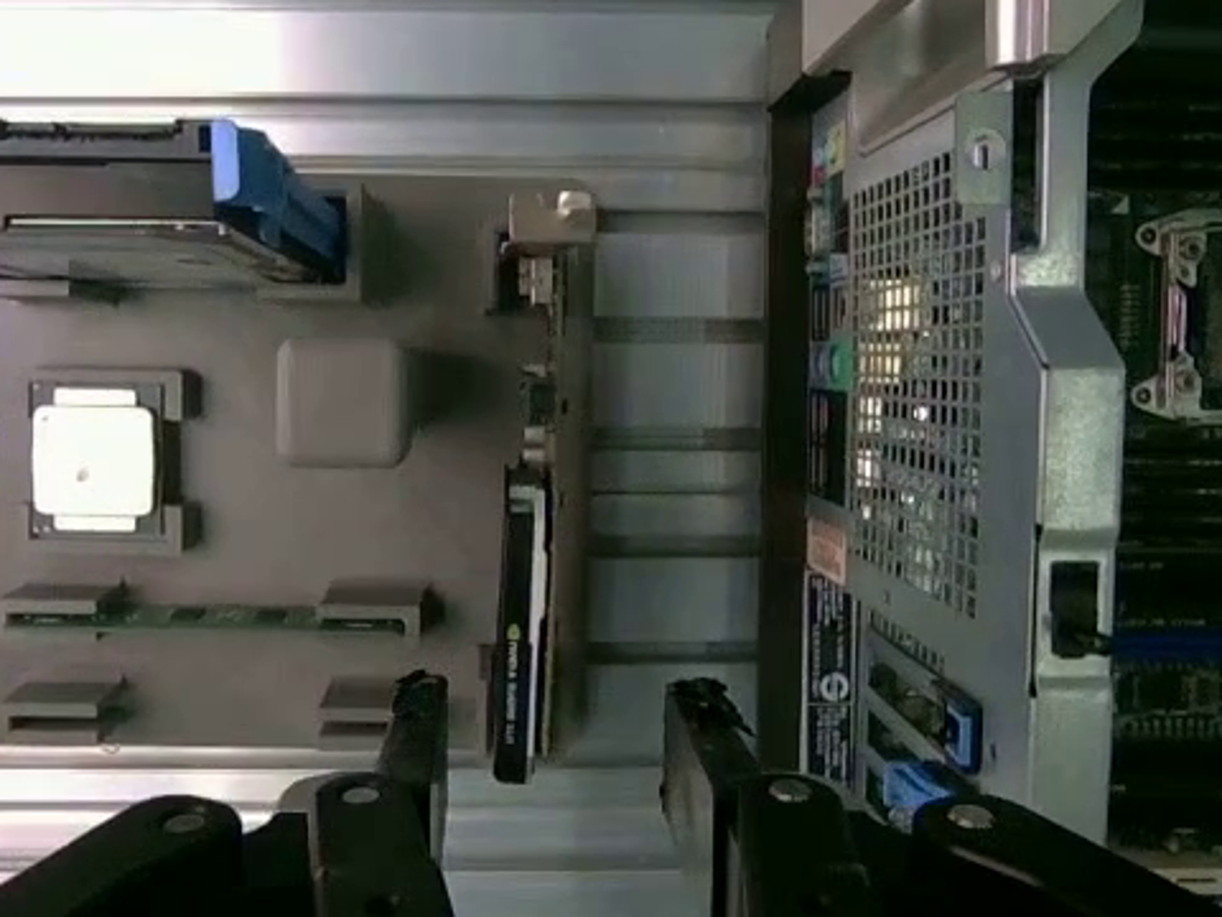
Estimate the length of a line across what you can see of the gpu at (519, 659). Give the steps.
Real span ≈ 9.3 cm
Edge pixels: (510, 783), (534, 470)
Span in pixels = √((534 - 510)² + (783 - 470)²) = 314 px
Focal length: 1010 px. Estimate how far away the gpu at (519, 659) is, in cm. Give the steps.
Depth = focal length × real span / span in pixels = 1010 × 9.3 / 314 = 29.9 cm
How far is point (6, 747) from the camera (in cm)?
37.3
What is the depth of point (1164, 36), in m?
0.33
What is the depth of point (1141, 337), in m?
0.35
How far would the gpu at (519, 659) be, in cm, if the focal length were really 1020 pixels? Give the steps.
Depth = focal length × real span / span in pixels = 1020 × 9.3 / 314 = 30.2 cm
